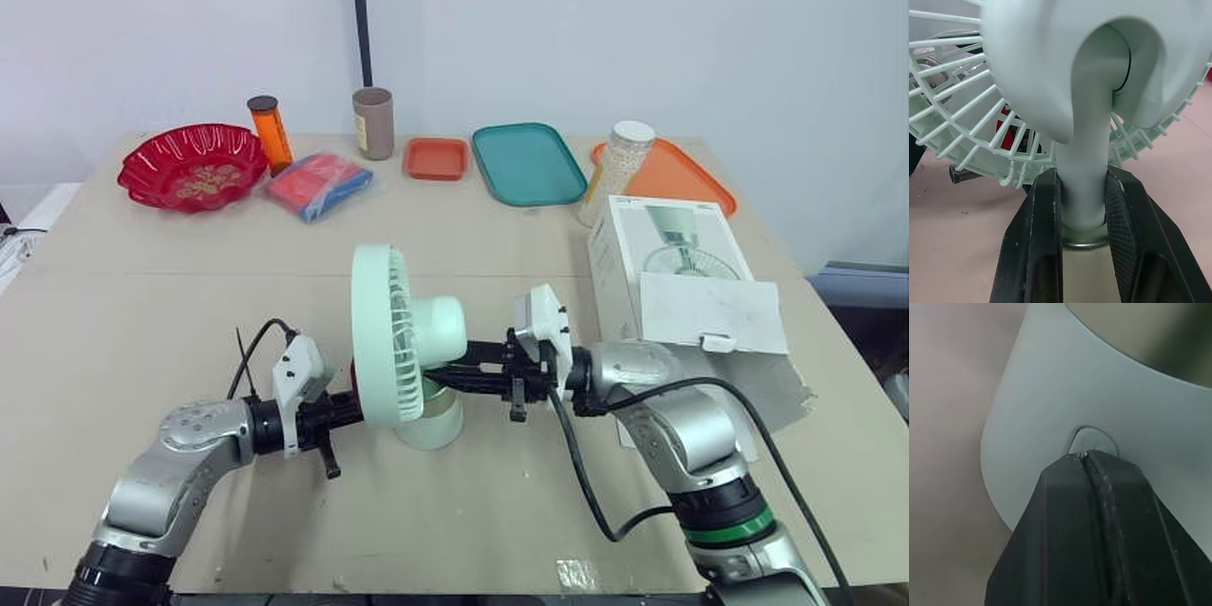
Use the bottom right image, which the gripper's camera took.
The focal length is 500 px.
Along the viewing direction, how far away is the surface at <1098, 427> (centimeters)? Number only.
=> 9.5
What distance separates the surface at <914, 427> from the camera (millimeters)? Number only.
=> 146
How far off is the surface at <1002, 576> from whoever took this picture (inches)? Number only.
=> 2.6
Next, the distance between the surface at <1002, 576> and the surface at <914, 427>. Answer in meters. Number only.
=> 0.090
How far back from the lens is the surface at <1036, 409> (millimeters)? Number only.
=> 105
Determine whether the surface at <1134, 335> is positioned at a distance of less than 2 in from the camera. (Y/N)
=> N
